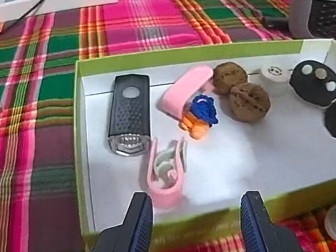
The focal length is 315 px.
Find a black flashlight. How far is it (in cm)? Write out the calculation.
Location: (129, 113)
Edge pixels: (109, 115), (150, 115)
Span in pixels = 150 - 109 = 41 px
Actual span: about 2.7 cm
Distance from the camera = focal length * actual span / span in pixels = 315 * 2.7 / 41 = 20.7 cm
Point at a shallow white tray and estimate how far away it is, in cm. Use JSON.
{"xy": [298, 151], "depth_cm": 21.9}
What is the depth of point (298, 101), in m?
0.26
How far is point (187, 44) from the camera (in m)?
0.32
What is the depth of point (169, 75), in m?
0.26
